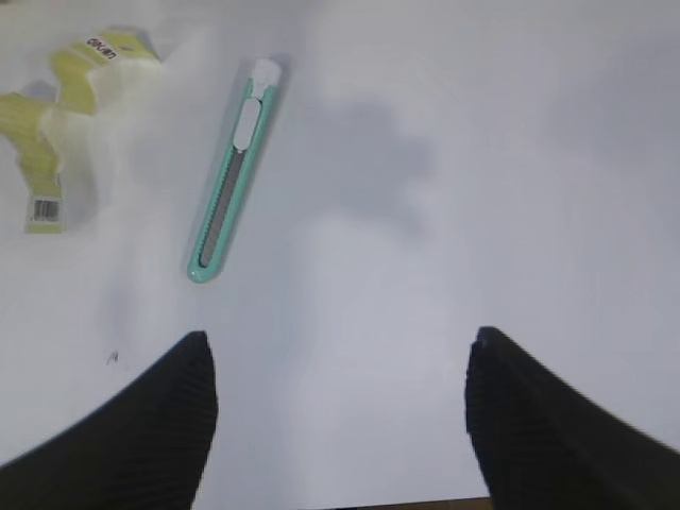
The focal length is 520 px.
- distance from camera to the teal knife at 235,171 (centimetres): 28.3
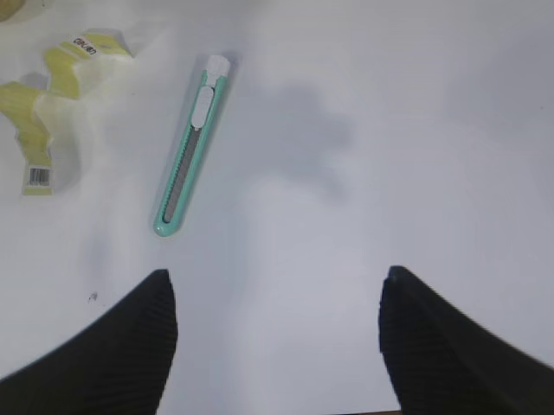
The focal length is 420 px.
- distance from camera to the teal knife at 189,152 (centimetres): 28.5
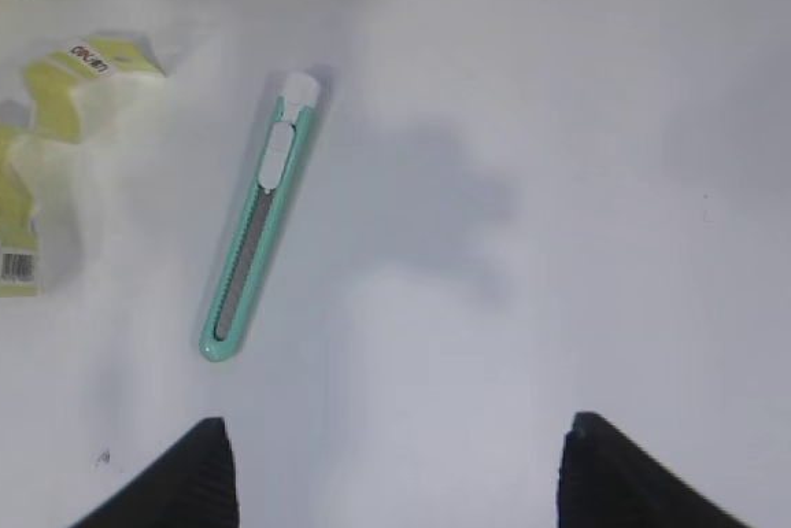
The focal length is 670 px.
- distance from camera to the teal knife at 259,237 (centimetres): 28.4
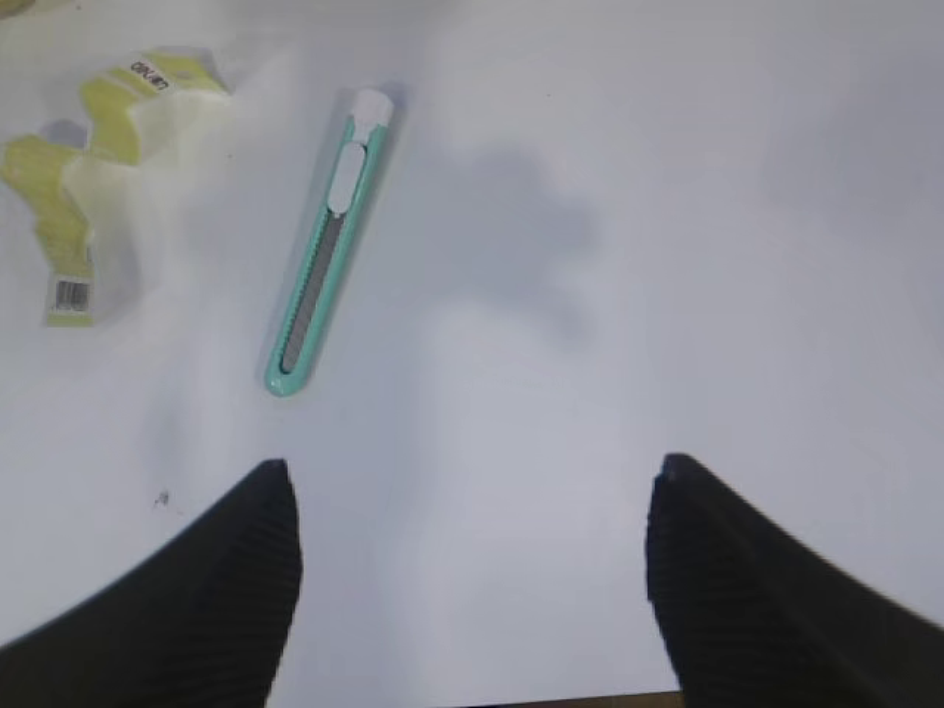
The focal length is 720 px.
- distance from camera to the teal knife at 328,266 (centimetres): 28.8
